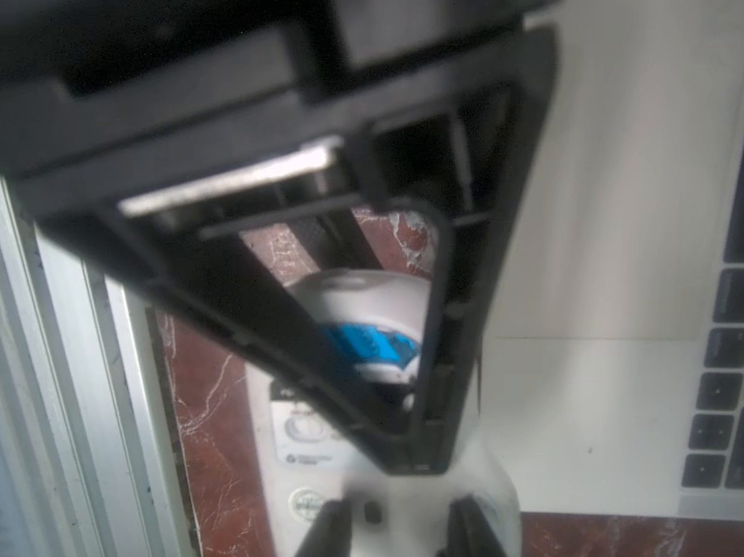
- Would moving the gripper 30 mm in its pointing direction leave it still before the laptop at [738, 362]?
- yes
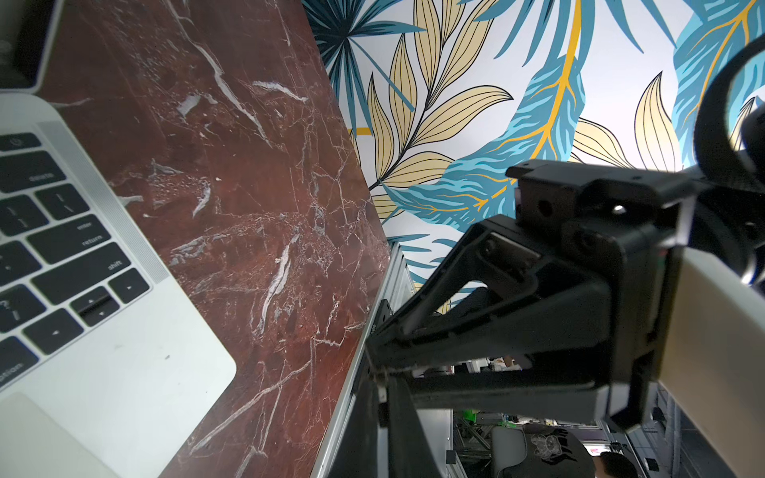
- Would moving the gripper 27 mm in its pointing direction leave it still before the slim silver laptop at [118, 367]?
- yes
